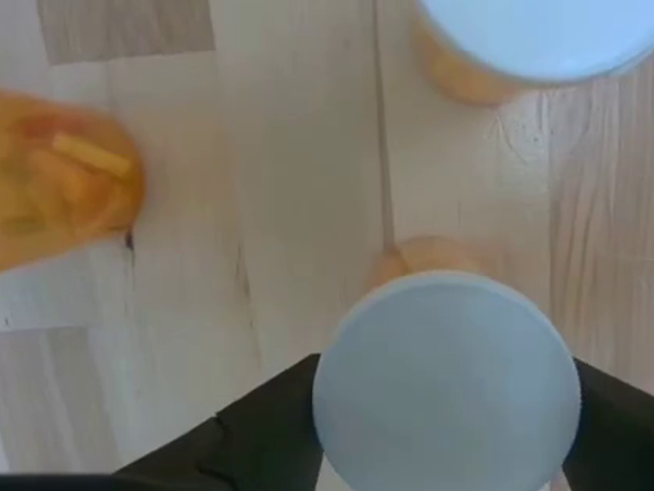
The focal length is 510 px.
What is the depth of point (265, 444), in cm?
6.7
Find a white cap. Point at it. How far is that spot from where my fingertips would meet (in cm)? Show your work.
Where the fingertips would meet: at (439, 372), depth ~ 10.9 cm
White cap: at (447, 378), depth ~ 8.3 cm
Forward = object depth - fingertip depth = 8.3 - 10.9 = -2.6 cm
Right of the fingertips ~ -0.1 cm
Down from the fingertips ~ -0.3 cm
Total distance = sqrt(forward**2 + right**2 + down**2) = sqrt((-2.6)**2 + (-0.1)**2 + (-0.3)**2) = 2.6 cm
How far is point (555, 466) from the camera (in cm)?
8.5
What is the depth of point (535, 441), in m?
0.08
